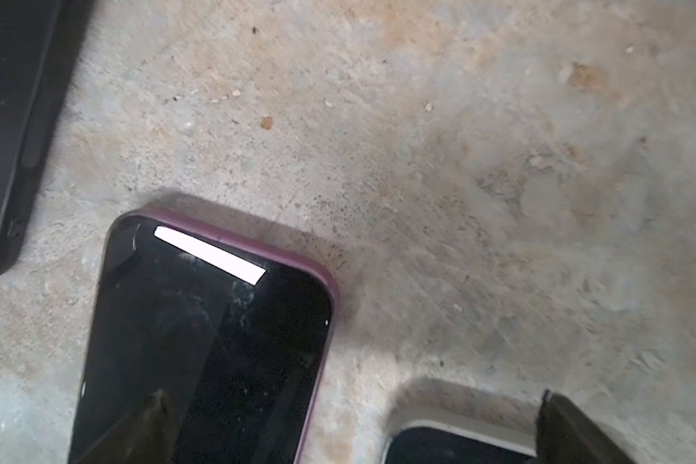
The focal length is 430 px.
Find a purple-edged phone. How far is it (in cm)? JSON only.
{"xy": [216, 310], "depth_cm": 12.6}
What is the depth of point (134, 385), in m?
0.134
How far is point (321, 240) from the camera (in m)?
0.129
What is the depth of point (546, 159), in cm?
11.8
